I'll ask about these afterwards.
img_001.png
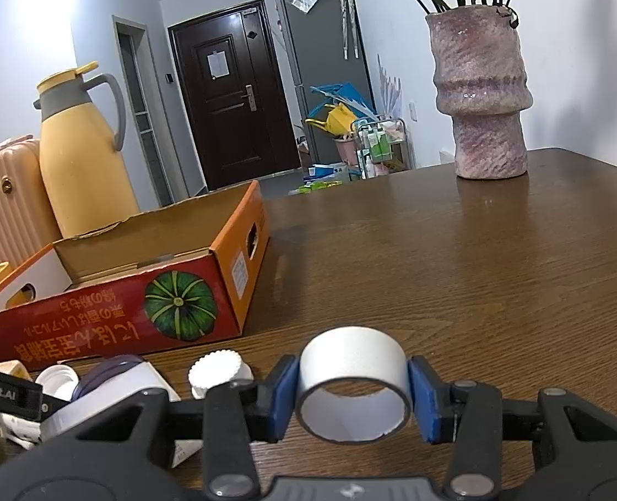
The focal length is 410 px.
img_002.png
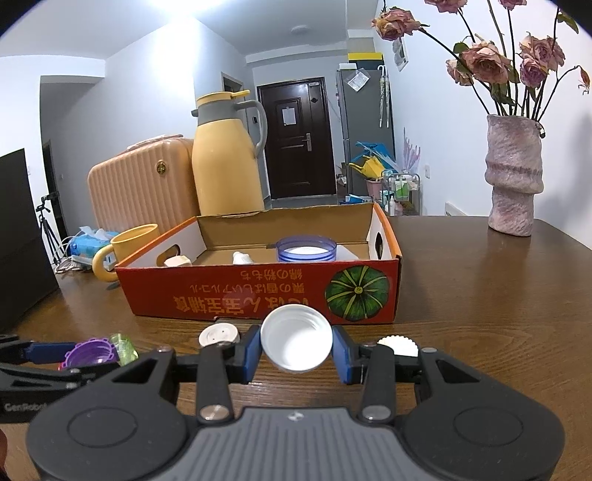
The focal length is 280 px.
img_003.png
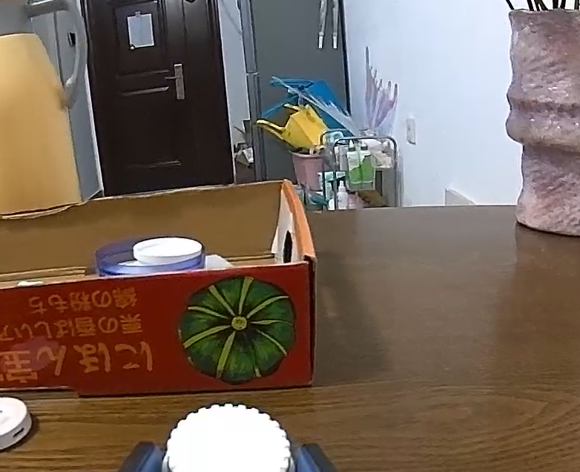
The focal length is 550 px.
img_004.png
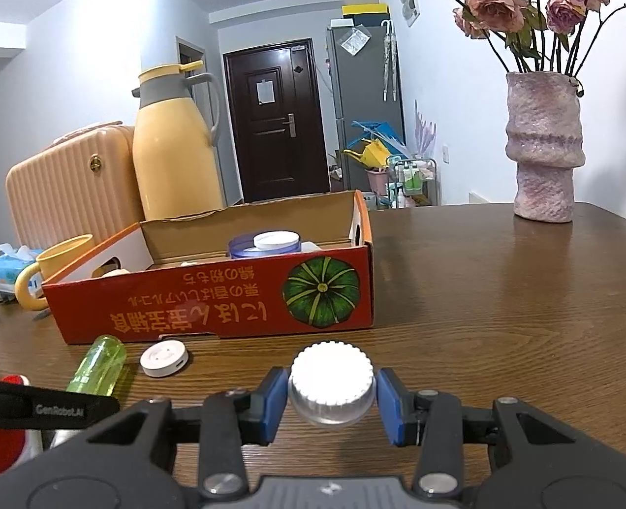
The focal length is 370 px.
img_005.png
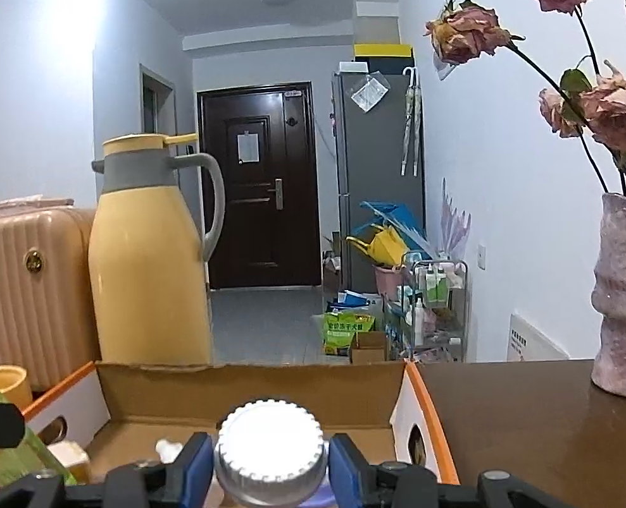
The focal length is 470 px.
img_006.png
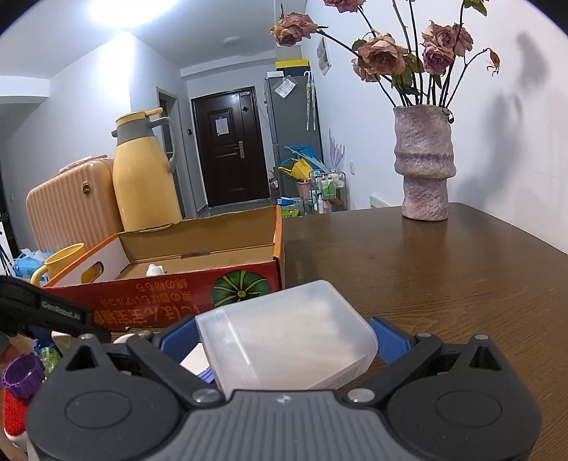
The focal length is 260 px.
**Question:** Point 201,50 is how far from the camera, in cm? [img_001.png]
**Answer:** 430.5 centimeters.

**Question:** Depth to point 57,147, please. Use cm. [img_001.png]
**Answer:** 52.5 centimeters.

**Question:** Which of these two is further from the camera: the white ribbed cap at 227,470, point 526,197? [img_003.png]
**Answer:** Point 526,197.

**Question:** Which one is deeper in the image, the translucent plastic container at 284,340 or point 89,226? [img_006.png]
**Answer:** Point 89,226.

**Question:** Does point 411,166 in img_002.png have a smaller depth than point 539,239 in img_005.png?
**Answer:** Nope.

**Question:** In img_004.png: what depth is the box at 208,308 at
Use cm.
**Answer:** 29.0 centimeters.

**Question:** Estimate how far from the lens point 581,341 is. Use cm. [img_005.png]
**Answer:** 100.3 centimeters.

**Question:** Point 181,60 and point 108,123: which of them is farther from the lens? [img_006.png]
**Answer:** Point 181,60.

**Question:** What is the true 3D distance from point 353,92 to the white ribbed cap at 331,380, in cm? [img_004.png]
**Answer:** 306.6 centimeters.

